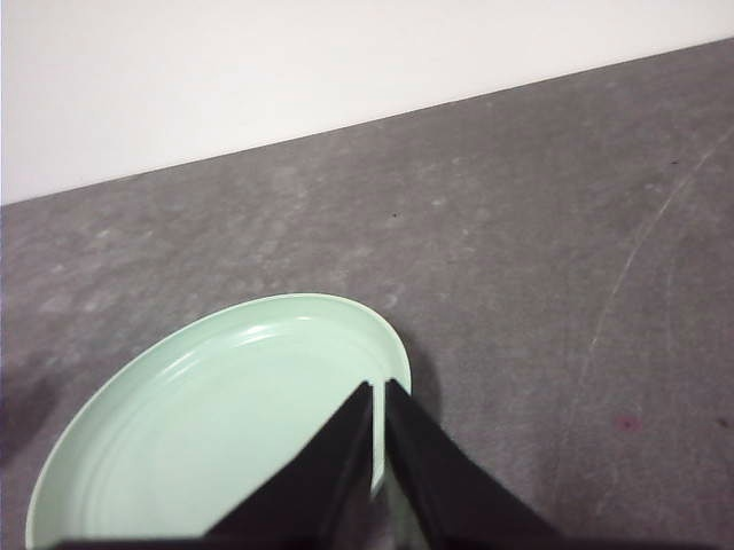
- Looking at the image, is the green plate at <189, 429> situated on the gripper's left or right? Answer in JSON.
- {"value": "left"}
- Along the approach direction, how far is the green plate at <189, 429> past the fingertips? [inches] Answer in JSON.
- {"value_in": 5.7}
